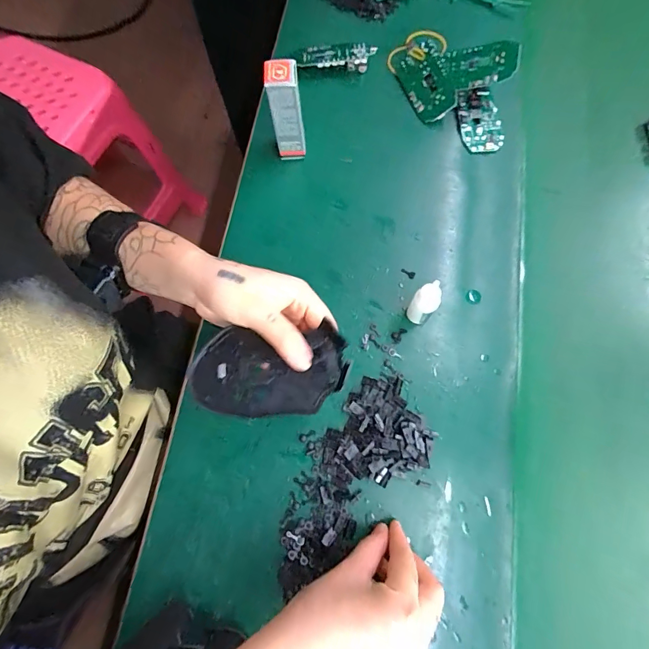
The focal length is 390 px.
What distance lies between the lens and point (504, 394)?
35.6 cm

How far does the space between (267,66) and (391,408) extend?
1.049ft

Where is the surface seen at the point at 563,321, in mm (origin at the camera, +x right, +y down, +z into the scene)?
(250, -3, 409)

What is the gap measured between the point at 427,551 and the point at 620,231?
38.7 centimetres

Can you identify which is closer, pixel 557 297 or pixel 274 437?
pixel 274 437

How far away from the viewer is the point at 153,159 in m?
0.975

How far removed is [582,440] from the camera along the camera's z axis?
1.188 ft

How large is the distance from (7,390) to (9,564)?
0.352 ft

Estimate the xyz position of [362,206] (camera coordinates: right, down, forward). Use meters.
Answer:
(0.041, -0.125, 0.416)

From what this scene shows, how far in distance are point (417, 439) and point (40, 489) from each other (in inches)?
10.71

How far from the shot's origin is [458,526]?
32.4 centimetres

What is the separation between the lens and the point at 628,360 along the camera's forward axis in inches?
14.96

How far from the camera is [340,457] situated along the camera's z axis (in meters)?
0.336

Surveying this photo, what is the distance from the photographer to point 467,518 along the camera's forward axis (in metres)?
0.325

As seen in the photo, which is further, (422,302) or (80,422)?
(422,302)

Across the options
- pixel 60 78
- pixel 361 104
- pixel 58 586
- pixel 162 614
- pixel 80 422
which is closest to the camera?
pixel 80 422

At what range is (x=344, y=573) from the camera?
262 mm

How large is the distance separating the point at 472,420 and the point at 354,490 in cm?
12.0

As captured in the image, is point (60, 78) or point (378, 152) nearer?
point (378, 152)

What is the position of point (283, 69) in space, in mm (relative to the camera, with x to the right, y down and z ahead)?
(-36, -224, 344)

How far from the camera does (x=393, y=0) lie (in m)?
0.492

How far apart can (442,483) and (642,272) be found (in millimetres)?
303

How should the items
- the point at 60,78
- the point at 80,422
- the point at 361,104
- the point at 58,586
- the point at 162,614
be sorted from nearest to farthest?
the point at 80,422, the point at 162,614, the point at 58,586, the point at 361,104, the point at 60,78
